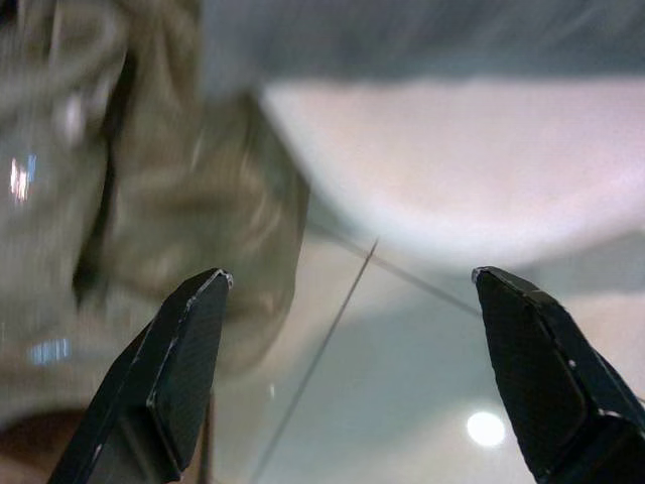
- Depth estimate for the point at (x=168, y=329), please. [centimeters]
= 8.1
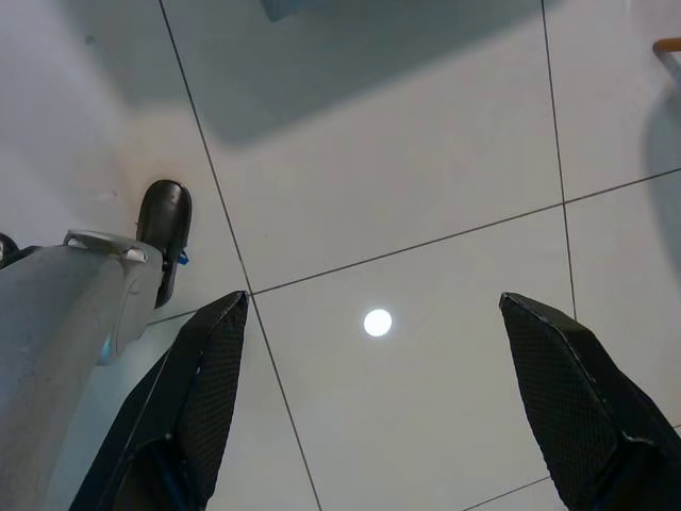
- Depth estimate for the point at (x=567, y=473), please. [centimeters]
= 8.3
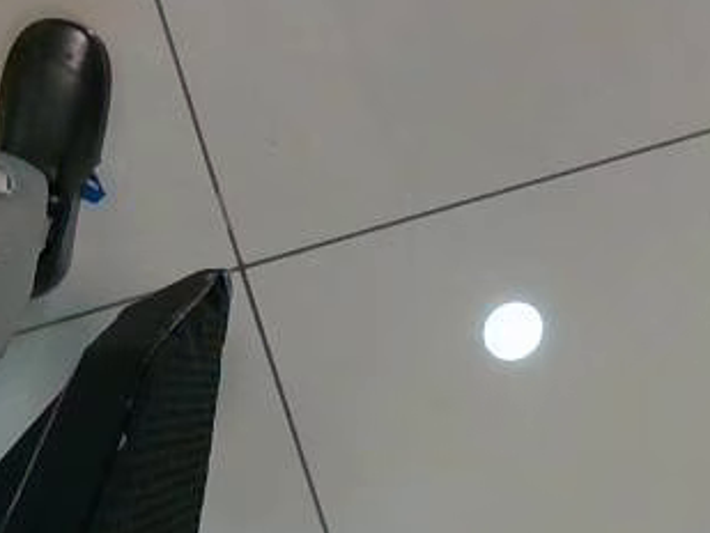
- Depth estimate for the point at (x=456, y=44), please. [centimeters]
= 67.6
